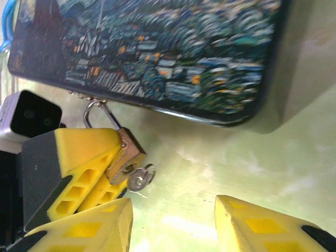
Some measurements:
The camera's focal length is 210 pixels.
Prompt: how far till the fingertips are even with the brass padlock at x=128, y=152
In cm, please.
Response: 4.1 centimeters

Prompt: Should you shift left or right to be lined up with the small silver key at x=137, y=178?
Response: left

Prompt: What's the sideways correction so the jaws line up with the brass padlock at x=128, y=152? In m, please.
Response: left: 0.027 meters

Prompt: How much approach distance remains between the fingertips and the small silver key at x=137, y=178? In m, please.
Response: 0.035 meters

